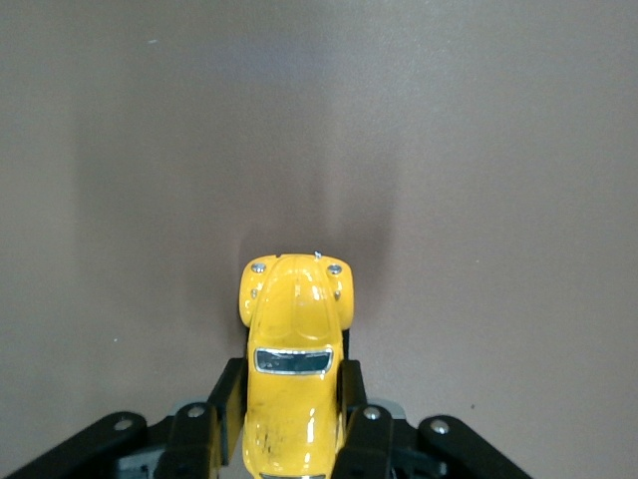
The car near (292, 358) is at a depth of 5.6 in.
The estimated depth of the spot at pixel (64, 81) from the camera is 6.5 in.
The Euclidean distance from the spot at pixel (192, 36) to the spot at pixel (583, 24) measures 6.7 in.
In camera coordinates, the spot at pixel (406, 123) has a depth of 6.6 in.
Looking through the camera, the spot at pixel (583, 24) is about 6.6 in away.
